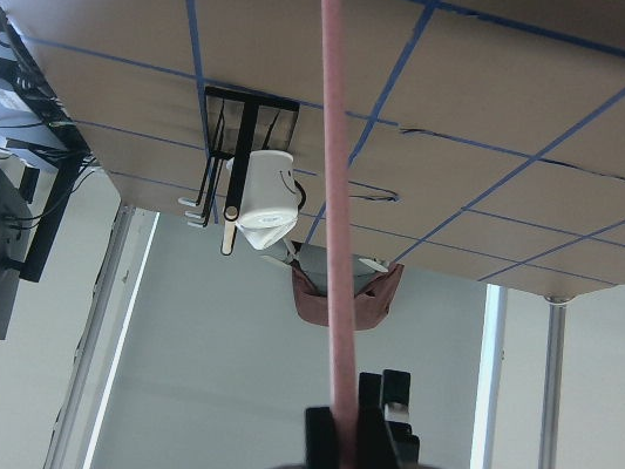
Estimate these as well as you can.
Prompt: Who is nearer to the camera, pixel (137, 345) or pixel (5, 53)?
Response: Pixel (5, 53)

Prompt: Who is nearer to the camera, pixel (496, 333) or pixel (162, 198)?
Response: Pixel (162, 198)

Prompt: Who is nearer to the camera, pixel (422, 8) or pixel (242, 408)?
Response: Pixel (422, 8)

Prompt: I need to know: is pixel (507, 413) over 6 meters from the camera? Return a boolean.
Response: False

